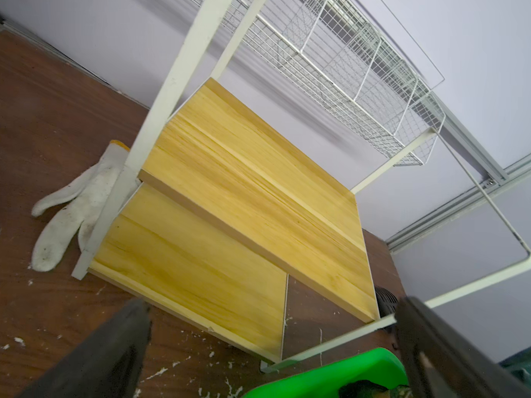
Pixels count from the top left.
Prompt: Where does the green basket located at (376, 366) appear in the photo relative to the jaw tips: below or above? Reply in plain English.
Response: The green basket located at (376, 366) appears below the jaw tips in the photo.

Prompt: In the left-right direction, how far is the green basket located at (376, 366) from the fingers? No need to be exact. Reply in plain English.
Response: The lateral move that lines the hand up with the green basket is 17 cm to the right.

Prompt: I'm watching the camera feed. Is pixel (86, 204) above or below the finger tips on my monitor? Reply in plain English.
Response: Pixel (86, 204) appears above the finger tips in the shot.

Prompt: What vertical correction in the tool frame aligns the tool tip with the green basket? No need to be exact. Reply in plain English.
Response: In end-effector coordinates, the vertical delta from the gripper's pointing axis to the green basket is 36 cm down.

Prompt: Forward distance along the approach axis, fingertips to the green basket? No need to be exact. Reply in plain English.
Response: The approach depth from the fingertips to the green basket is about 16 cm.

